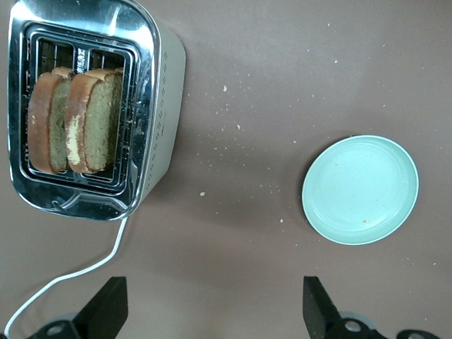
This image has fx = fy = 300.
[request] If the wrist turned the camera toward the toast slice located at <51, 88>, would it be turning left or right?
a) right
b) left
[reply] b)
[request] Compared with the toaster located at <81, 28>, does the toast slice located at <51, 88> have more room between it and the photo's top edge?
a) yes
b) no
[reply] a)
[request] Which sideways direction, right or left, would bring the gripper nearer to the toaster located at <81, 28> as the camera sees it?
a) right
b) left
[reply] b)
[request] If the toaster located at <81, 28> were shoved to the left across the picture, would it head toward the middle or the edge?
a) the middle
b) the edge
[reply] b)
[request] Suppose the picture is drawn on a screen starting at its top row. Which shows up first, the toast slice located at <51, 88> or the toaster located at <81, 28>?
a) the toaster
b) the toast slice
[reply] a)
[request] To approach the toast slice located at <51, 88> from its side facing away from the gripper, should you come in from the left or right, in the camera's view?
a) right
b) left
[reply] b)
